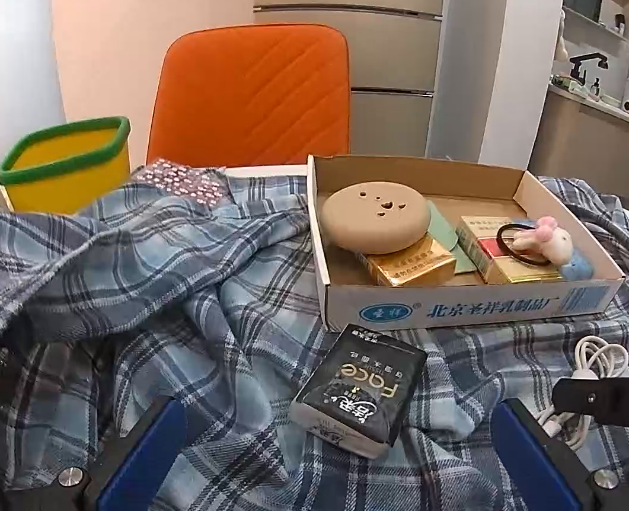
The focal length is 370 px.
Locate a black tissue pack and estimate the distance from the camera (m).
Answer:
[361, 391], 0.154 m

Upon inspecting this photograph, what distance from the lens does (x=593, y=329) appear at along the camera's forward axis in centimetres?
20.0

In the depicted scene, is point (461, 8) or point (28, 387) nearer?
point (28, 387)

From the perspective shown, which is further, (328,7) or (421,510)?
(328,7)

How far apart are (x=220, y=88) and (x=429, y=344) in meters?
0.56

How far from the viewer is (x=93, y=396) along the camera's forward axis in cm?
15.6

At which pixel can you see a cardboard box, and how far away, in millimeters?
[462, 307], 210 millimeters

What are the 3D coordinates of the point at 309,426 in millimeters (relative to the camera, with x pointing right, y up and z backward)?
(-3, -78, -154)

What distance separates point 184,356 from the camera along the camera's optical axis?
7.41 inches

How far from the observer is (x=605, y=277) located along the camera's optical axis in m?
0.23

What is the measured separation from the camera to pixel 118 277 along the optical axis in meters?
0.18

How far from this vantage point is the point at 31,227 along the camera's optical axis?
0.517ft

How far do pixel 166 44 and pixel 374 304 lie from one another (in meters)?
1.48

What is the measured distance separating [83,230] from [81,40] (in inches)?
59.97

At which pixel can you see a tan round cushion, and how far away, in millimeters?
(376, 216), 254 millimeters

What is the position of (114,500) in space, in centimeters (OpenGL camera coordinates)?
(-4.6, -5.2, -5.8)

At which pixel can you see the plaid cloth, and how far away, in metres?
[101,313], 0.151 metres

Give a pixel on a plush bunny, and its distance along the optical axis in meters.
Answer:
[551,242], 0.229 meters

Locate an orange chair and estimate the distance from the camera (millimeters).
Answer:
(252, 94), 575 millimeters

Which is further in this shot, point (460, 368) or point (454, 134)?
point (454, 134)

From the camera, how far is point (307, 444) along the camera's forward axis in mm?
153

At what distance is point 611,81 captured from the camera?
1.31 metres

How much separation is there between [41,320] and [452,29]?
1.62 meters
